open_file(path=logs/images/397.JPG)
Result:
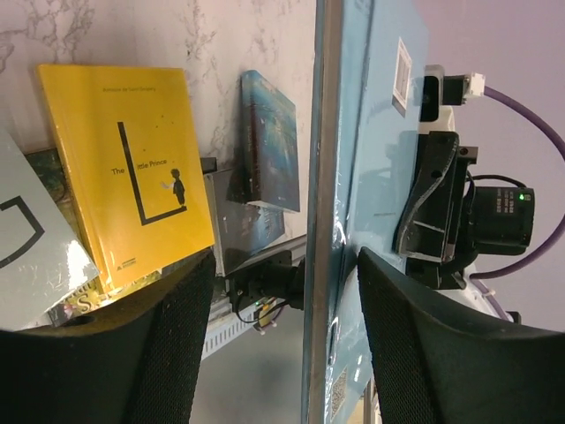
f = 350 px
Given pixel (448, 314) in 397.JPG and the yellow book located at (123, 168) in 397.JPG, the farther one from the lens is the yellow book located at (123, 168) in 397.JPG.
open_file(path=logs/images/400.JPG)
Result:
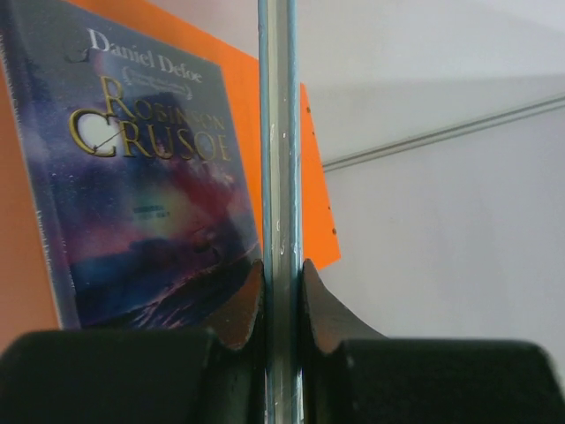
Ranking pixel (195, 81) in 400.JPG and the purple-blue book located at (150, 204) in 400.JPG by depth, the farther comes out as pixel (195, 81) in 400.JPG.
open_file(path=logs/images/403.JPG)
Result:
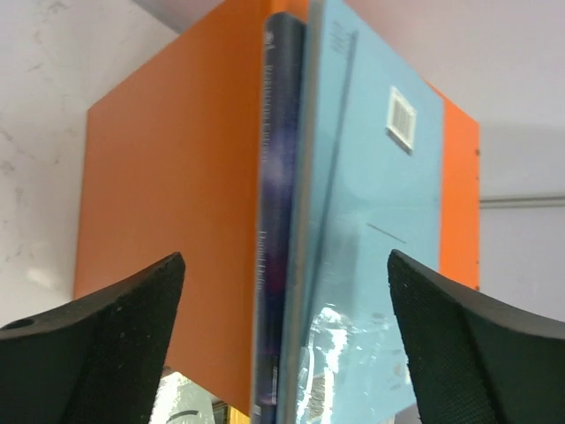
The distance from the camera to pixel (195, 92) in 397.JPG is 19.2 inches.
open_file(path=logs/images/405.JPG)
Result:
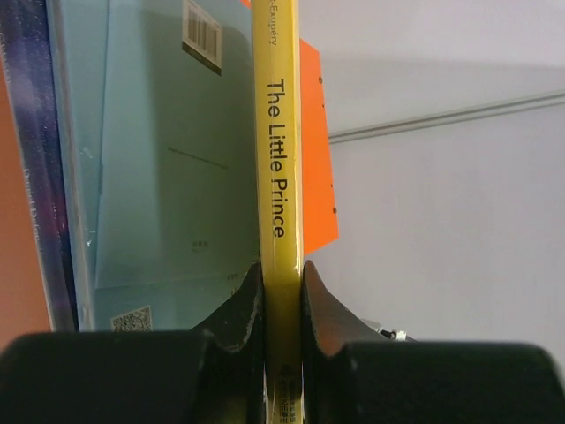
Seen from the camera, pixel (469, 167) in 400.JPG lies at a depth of 36.3 inches.
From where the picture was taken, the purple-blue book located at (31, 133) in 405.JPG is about 5.2 inches away.
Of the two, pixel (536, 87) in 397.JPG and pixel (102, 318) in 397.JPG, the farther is pixel (536, 87) in 397.JPG.
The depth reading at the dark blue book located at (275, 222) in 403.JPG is 6.3 inches.
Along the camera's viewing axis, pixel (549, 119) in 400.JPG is 33.1 inches out.
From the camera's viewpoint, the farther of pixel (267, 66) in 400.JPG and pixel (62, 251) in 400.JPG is pixel (62, 251) in 400.JPG.
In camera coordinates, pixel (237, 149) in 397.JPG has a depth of 22.6 inches.
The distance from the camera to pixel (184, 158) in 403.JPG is 9.5 inches.
